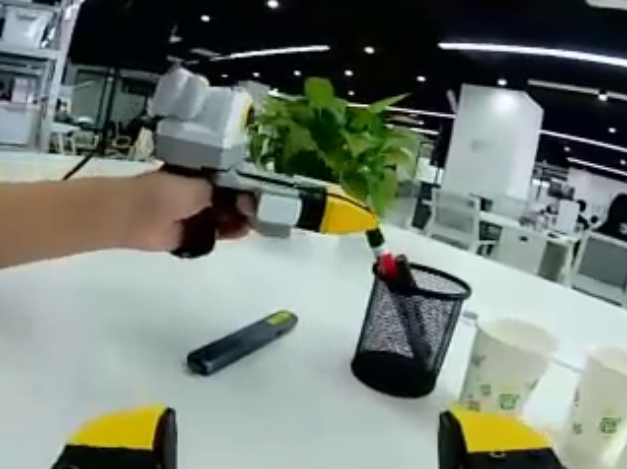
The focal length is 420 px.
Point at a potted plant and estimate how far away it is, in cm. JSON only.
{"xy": [322, 138], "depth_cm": 77.3}
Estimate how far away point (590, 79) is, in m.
3.96
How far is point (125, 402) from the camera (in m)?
0.24
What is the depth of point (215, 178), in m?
0.32
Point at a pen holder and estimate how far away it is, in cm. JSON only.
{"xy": [413, 316], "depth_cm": 31.0}
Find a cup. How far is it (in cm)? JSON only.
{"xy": [513, 351], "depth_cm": 25.8}
